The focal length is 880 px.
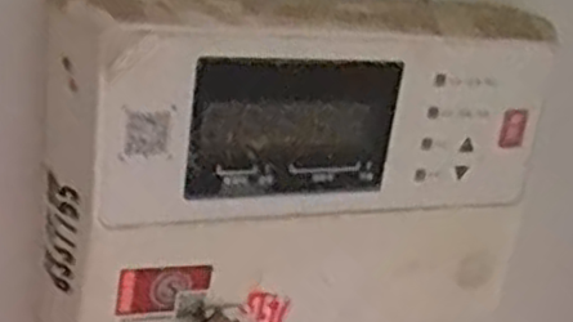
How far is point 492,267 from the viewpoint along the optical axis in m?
0.355

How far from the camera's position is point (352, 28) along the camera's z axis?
0.295m

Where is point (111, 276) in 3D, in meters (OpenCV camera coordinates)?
(-0.057, 0.037, 0.284)

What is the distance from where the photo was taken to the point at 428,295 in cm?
34.6

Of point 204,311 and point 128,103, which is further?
point 204,311

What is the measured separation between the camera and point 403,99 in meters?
0.311

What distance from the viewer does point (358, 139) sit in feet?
1.021

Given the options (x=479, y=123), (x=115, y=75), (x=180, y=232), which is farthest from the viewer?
(x=479, y=123)

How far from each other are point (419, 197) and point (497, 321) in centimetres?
30.1

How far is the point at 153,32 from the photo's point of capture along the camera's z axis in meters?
0.261

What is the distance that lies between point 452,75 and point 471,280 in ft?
0.289

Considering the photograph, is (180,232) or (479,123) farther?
(479,123)

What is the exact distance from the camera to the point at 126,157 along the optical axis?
0.271 metres

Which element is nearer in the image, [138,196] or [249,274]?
[138,196]

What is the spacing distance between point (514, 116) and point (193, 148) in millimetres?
127

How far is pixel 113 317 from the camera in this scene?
0.952ft

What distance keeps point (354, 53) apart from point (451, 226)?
0.086m

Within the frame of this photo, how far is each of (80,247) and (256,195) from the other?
0.061 metres

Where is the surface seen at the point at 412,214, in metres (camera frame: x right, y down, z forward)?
(0.047, 0.020, 0.331)

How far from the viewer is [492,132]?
33.3 cm

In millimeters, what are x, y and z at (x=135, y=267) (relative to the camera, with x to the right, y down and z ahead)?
(-49, 35, 287)

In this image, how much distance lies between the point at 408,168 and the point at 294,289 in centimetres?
6.0

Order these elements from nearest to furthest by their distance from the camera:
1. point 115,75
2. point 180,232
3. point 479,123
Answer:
point 115,75 < point 180,232 < point 479,123
